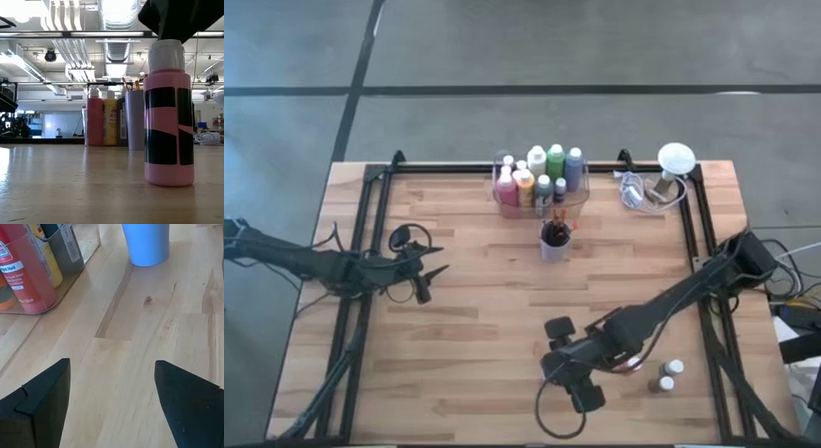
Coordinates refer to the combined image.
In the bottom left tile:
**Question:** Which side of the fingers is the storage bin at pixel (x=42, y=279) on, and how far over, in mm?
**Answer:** Best guess: 76 mm left.

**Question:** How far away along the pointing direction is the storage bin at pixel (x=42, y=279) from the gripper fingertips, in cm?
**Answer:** Around 20.1 cm forward.

